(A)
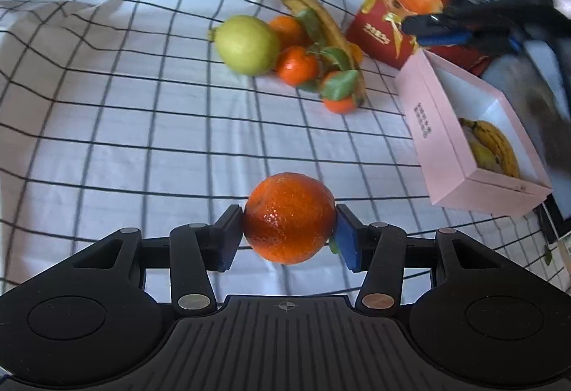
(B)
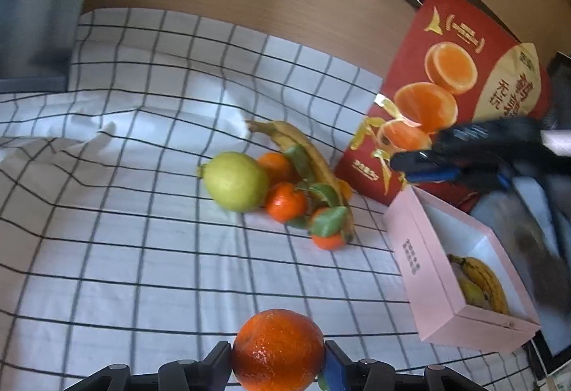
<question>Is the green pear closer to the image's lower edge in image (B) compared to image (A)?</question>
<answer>Yes</answer>
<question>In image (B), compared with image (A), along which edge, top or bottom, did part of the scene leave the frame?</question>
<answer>Bottom</answer>
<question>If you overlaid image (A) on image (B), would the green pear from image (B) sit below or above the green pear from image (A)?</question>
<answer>Below</answer>
